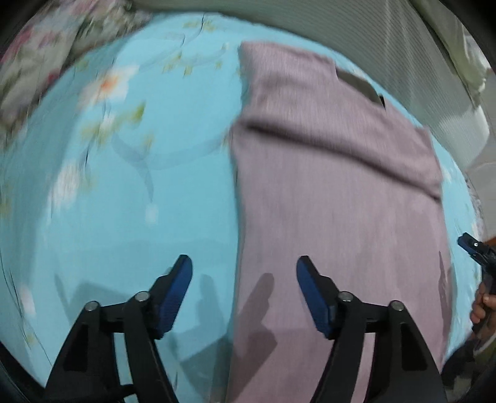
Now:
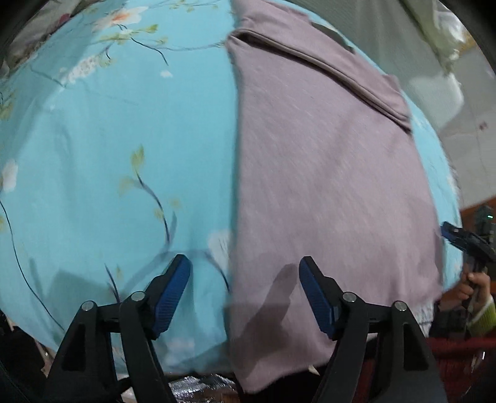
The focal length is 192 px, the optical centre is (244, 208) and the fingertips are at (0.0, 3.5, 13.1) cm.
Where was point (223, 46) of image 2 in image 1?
[224, 145]
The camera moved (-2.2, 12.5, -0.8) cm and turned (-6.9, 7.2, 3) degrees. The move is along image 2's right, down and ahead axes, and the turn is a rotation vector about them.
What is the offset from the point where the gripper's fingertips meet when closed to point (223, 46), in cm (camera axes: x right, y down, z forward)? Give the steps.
Match in image 1: (224, 145)
Lens distortion: too large to triangulate
Estimated depth ≈ 17.6 cm
Right of the camera ≈ -2.6 cm
Down from the camera ≈ -20.2 cm
From the fingertips = (right, down, depth) - fingertips = (-2.6, -20.2, 17.6) - (0.0, 3.5, 13.1) = (-2.6, -23.7, 4.5) cm
Between the fingers? no
